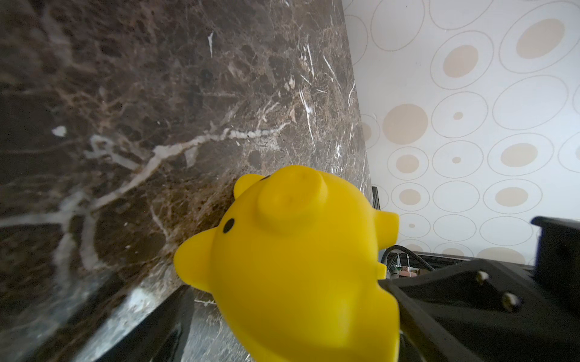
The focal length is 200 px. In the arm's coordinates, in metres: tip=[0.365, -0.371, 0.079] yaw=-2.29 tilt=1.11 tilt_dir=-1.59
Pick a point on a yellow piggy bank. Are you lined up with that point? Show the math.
Yellow piggy bank: pixel (298, 266)
Spot straight below the gripper: (287, 295)
Gap right in the picture ~ -0.014 m, after correcting for the viewing angle (in raw pixels, the point is right of the landing spot)
Gap up in the picture ~ 0.017 m
Picture right, in the arm's axes = (cos(yaw), sin(yaw)) = (cos(-2.29), sin(-2.29)) = (-0.659, -0.752)
Picture up, in the arm's axes = (-sin(yaw), cos(yaw)) = (0.752, -0.659)
Move = gap right * picture right + gap up * picture up = -0.014 * (-0.659, -0.752) + 0.017 * (0.752, -0.659) = (0.022, -0.001) m
New position = tip + move = (0.365, -0.371) + (0.022, -0.001) = (0.387, -0.372) m
Length of the move = sqrt(0.022**2 + (-0.001)**2) = 0.022 m
Lined up (within 0.02 m)? 0.022 >= 0.02, so no
